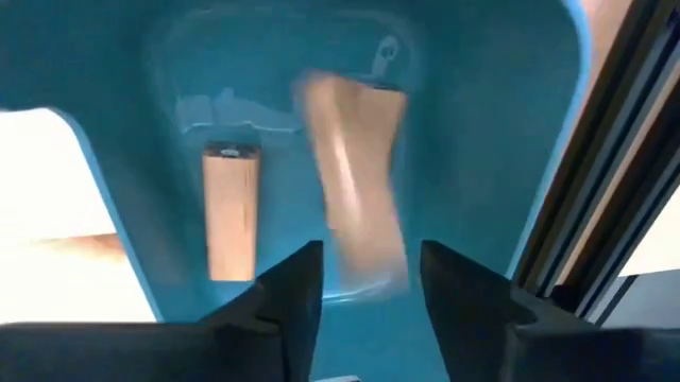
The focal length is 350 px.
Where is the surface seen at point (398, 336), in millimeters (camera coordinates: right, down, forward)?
(33, 86, 204)

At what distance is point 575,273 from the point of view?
26.9 cm

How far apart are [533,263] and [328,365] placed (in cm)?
16.2

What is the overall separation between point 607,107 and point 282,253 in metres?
0.200

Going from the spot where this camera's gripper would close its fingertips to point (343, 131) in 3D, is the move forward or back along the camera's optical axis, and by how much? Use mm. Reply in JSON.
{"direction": "forward", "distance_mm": 54}

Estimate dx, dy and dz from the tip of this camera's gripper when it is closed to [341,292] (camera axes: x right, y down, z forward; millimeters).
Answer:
(-12, 46, 112)

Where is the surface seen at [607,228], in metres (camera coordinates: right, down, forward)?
(0.191, 0.026, 0.247)

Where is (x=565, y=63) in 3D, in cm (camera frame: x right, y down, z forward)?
(6.0, -3.5, 9.2)

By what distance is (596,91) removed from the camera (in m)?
0.183

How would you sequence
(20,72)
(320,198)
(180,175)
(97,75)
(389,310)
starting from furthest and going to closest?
(389,310) > (320,198) > (180,175) > (97,75) > (20,72)

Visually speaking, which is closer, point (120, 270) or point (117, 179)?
point (117, 179)

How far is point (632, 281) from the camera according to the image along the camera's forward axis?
0.286 m

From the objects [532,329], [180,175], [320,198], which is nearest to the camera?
[532,329]

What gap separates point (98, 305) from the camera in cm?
20.1

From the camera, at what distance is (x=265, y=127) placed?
160 mm

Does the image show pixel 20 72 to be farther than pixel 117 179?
No

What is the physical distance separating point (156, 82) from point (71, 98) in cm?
5.3

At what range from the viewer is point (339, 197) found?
0.601ft

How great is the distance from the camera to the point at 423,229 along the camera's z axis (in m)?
0.185

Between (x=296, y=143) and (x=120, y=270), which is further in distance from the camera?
(x=120, y=270)

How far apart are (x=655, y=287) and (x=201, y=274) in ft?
1.226

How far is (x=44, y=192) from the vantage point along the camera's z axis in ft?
0.521

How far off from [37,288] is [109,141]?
0.451 ft

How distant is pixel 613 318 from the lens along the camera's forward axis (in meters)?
0.314

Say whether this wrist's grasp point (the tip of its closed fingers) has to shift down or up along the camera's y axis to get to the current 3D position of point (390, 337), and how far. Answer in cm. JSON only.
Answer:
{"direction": "down", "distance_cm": 6.8}

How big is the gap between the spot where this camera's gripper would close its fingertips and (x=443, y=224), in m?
0.070

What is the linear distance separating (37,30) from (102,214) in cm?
11.4
